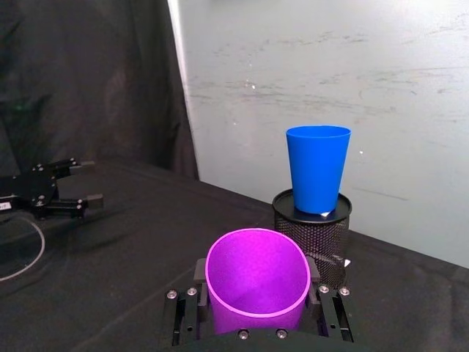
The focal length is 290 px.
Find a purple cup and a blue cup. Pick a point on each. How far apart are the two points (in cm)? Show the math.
Purple cup: pixel (258, 275), depth ≈ 17.0 cm
Blue cup: pixel (316, 147), depth ≈ 26.7 cm
Offset in the image plane ≈ 10.6 cm
Depth offset = 26.7 - 17.0 = 9.7 cm
Total distance = √(offset in the image plane² + depth offset²) = √(10.6² + 9.7²) = 14.4 cm
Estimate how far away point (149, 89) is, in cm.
94.8
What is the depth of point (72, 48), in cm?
76.6
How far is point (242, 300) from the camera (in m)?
0.174
